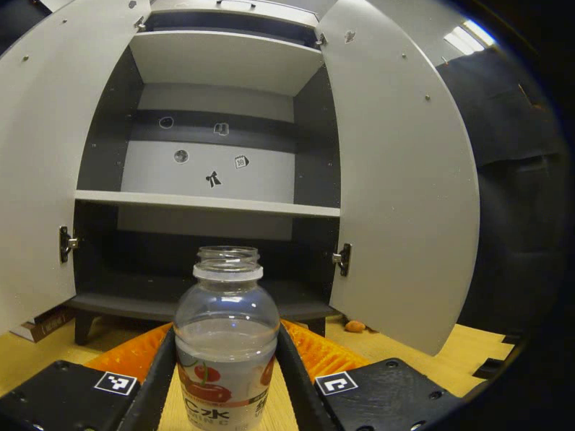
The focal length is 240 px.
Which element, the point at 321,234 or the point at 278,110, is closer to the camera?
the point at 321,234

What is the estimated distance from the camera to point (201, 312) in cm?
10.0

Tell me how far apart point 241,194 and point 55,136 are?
0.47 m

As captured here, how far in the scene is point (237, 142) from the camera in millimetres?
589

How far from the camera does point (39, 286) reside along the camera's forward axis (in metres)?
0.14

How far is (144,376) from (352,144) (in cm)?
42.2

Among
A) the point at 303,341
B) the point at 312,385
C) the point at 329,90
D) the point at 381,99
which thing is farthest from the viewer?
the point at 329,90

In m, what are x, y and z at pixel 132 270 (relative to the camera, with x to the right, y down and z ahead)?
(-0.374, 0.157, 0.460)

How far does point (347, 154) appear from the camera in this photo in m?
0.40

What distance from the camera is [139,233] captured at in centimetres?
48.4

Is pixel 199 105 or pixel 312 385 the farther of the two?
pixel 199 105

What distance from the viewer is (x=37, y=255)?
140 millimetres

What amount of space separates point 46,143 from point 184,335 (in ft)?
0.93

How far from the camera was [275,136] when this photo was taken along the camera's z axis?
0.63 meters

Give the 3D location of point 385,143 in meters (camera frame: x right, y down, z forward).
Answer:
(0.149, -0.116, 0.303)

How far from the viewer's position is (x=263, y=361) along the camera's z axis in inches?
4.05

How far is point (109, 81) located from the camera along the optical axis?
26.2 cm

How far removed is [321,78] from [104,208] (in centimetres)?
60.5

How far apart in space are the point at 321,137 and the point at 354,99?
14.5 cm

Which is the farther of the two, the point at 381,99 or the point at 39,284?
the point at 381,99

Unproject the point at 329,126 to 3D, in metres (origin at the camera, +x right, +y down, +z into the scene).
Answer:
(0.098, -0.211, 0.457)

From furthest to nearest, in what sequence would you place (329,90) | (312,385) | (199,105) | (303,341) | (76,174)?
(199,105) → (329,90) → (76,174) → (303,341) → (312,385)

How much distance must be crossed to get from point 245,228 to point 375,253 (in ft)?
1.19
